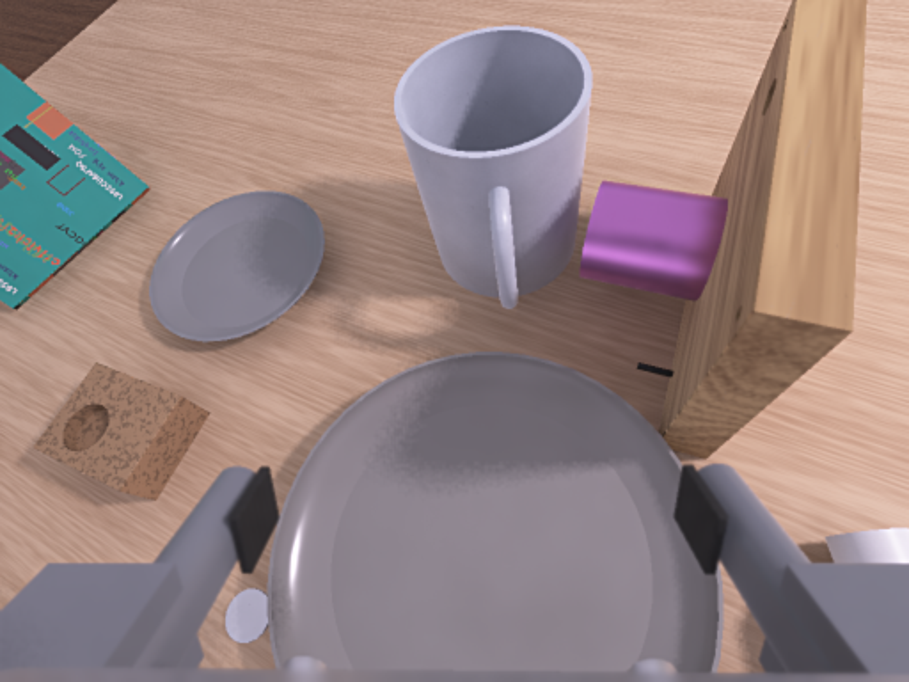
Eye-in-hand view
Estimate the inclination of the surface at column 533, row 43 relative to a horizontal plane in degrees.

89

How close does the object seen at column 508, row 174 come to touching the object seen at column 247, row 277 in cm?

8.1

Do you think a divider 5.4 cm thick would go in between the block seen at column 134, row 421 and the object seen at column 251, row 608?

Yes

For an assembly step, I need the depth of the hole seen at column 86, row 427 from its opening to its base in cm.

1.0

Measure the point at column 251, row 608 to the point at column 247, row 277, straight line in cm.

22.2

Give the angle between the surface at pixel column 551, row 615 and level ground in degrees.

0

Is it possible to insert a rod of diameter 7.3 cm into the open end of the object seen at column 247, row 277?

Yes

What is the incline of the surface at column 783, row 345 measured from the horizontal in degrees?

90

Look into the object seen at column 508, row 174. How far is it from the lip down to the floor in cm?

11.8

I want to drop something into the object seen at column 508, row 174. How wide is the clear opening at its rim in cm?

9.2

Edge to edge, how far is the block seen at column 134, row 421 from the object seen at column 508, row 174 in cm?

18.3

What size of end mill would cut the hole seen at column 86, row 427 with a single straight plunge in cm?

3.0

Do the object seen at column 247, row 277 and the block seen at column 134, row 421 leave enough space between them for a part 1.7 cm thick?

Yes

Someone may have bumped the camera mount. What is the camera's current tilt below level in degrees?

61

